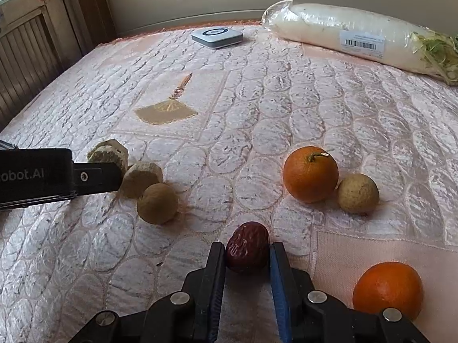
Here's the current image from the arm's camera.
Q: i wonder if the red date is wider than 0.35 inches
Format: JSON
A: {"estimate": true}
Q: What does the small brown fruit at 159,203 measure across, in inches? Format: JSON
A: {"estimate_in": 0.9}
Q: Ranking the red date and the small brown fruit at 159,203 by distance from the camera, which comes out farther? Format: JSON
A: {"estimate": "small brown fruit"}
